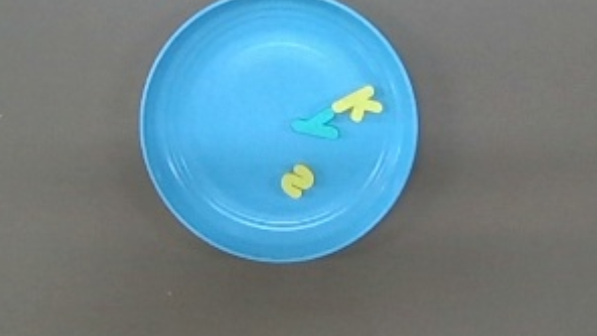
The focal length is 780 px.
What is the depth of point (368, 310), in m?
0.59
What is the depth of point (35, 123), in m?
0.58
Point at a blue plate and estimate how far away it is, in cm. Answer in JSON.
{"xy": [260, 61], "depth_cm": 56.7}
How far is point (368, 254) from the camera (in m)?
0.59
